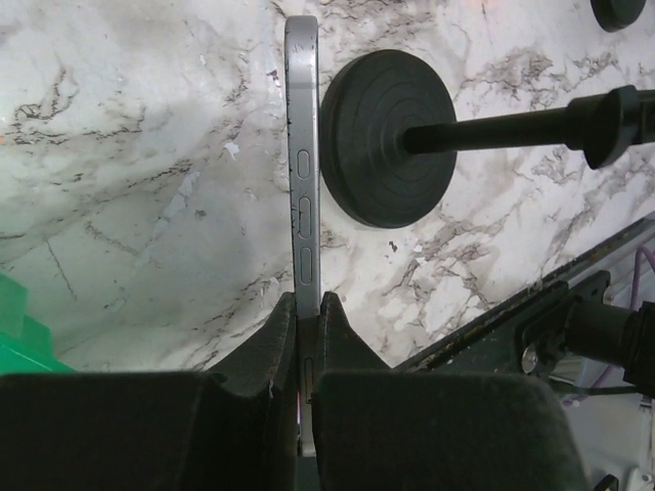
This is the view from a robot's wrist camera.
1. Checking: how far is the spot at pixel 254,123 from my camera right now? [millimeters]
roughly 213 mm
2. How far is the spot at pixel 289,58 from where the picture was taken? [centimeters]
roughly 9.2 cm
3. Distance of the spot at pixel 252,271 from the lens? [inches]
roughly 8.9 in
